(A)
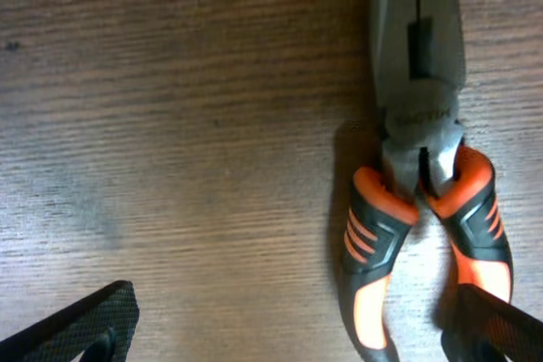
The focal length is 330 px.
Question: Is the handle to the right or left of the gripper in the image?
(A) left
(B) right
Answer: B

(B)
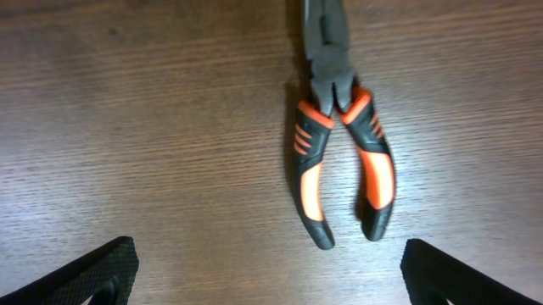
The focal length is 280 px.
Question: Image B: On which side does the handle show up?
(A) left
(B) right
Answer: B

